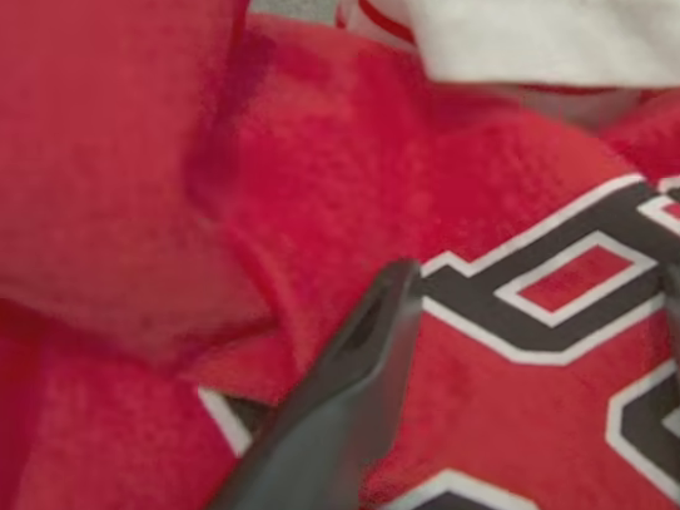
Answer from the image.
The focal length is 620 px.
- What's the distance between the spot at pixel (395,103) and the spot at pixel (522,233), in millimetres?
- approx 34 millimetres
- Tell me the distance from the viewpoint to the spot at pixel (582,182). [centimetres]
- 10.0 centimetres, roughly.
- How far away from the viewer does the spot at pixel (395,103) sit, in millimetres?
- Its depth is about 113 millimetres.
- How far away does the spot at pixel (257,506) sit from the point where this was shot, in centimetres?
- 6.9 centimetres, roughly.
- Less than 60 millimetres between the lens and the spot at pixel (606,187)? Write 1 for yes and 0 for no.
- 0
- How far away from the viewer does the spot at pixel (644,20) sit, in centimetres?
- I'd say 9.6 centimetres.
